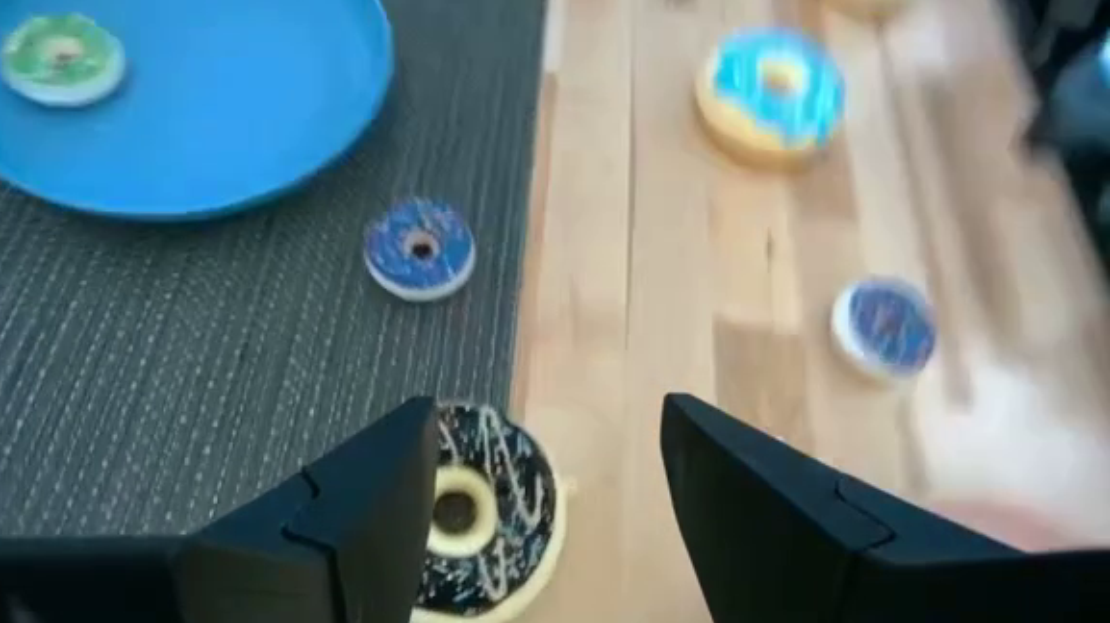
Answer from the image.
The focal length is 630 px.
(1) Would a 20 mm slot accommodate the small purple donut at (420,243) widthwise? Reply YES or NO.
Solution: NO
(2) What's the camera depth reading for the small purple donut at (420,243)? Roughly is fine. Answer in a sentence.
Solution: Relative to the camera, the small purple donut at (420,243) sits at a depth of 288 mm.
